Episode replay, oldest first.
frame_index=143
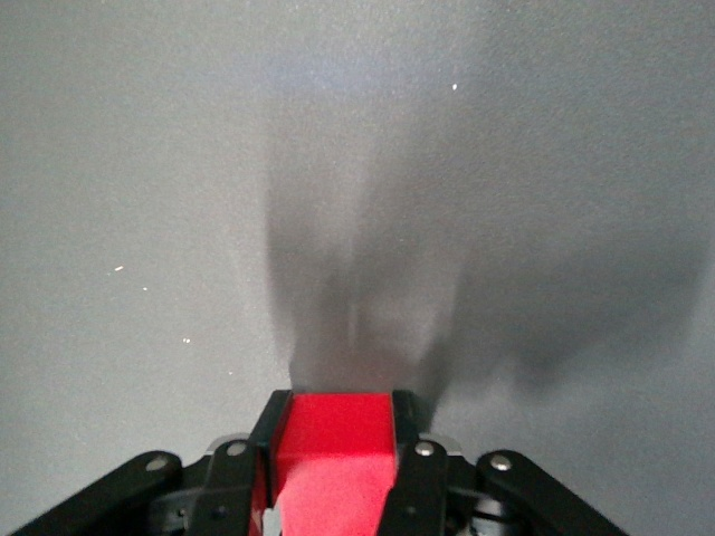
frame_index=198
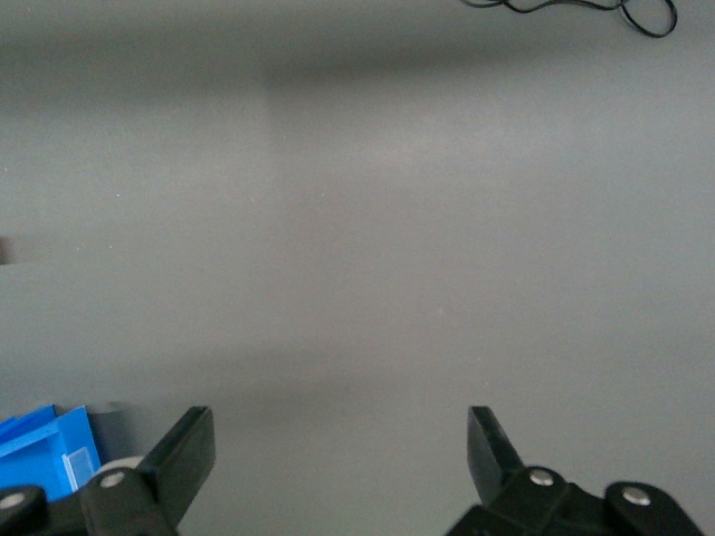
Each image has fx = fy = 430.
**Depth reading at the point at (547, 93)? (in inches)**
21.7 in

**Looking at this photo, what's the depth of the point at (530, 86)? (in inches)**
21.6 in

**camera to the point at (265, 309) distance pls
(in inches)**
23.0 in

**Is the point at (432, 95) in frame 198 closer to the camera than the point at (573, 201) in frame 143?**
No

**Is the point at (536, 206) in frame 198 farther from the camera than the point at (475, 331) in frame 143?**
Yes

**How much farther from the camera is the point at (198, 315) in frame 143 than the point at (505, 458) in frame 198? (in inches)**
1.7 in

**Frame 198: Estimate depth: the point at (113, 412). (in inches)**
23.7 in

